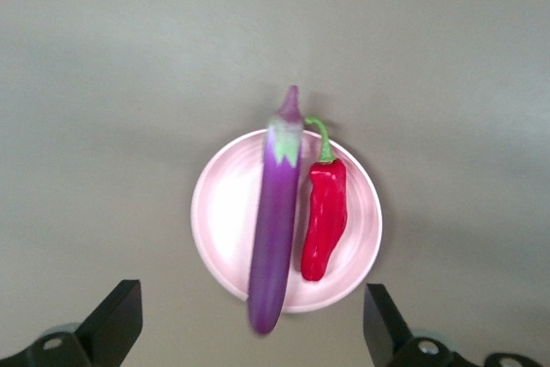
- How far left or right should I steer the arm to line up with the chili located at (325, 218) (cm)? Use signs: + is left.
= -5.7
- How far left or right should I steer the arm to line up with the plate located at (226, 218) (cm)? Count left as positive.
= 4.6
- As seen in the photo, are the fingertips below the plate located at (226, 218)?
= Yes.
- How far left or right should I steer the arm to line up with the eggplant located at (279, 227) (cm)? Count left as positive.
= -1.2
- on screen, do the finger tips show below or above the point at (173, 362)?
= Above.
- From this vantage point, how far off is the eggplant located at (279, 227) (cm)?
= 36.1
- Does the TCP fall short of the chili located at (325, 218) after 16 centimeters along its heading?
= Yes.
